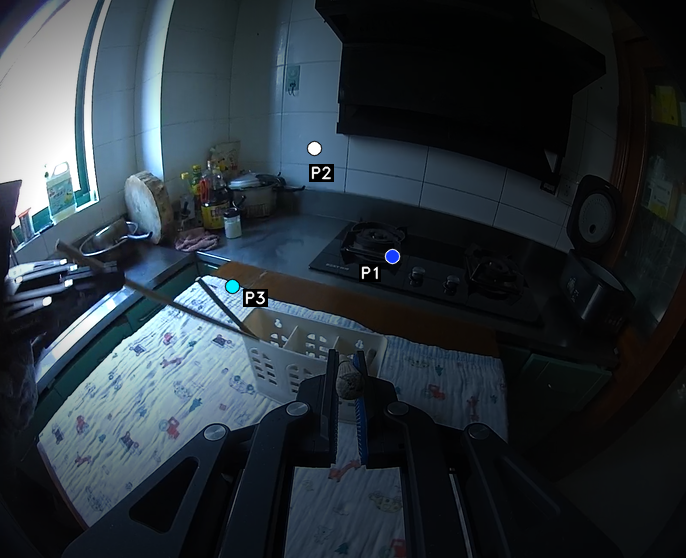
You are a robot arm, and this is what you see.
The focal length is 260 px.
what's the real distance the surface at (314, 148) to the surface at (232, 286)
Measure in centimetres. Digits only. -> 74.4
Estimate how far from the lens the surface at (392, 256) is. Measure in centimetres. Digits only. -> 84.3
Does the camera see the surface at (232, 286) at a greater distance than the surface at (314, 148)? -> nope
